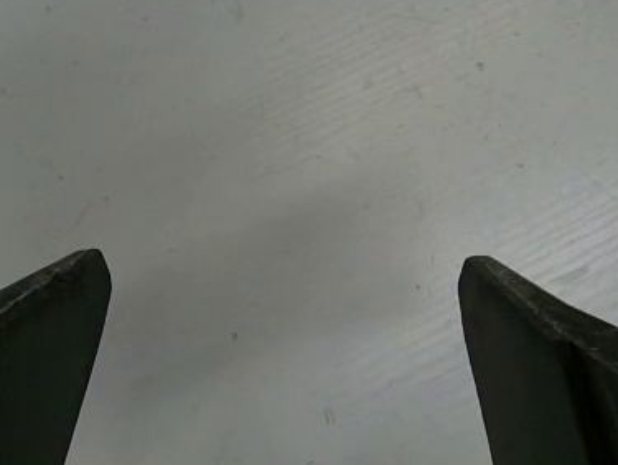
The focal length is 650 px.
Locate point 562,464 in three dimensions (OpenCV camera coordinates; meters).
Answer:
(0.036, 0.033, 0.093)

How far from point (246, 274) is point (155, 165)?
52 millimetres

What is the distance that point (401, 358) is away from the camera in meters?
0.239

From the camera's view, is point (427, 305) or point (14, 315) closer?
point (14, 315)

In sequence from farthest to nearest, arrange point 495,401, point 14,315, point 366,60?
1. point 366,60
2. point 495,401
3. point 14,315

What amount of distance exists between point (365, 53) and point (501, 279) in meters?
0.129

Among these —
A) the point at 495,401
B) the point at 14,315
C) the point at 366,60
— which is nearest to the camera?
the point at 14,315

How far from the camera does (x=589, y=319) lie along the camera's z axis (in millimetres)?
103

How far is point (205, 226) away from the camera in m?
0.237

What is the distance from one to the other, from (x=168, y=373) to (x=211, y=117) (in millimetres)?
95

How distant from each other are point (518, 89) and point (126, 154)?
144 millimetres

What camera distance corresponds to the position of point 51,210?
23.7 cm

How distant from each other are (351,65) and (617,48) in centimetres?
9.5

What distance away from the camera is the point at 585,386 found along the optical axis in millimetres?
85

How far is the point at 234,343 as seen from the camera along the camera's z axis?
24.0 centimetres

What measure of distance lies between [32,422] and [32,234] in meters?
0.141

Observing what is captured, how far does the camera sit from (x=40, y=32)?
0.758ft

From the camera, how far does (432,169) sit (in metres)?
0.233

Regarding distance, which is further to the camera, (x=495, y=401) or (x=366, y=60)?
(x=366, y=60)

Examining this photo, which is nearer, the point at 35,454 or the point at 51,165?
the point at 35,454

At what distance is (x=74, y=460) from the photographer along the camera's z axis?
0.246m

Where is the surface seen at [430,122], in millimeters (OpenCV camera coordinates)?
(44, -40, 231)

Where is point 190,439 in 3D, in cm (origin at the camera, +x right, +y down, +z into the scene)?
(-4.4, 7.7, 24.4)
